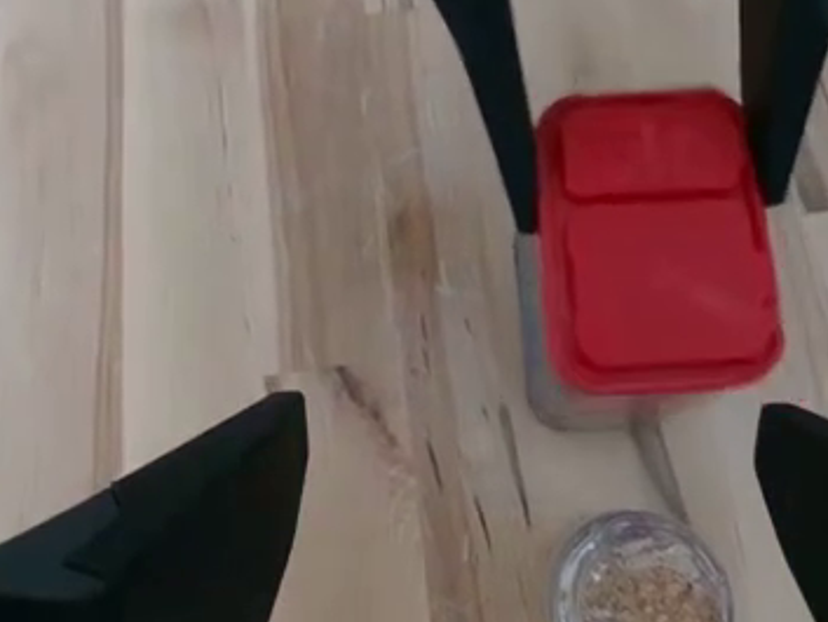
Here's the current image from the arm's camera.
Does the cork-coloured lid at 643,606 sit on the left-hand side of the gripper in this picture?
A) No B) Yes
A
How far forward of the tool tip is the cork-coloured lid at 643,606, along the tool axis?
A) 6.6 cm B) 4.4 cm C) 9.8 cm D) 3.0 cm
D
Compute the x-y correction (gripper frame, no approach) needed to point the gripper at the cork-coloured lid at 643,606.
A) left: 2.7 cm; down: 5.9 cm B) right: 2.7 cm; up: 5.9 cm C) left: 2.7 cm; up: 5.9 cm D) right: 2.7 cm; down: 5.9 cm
D
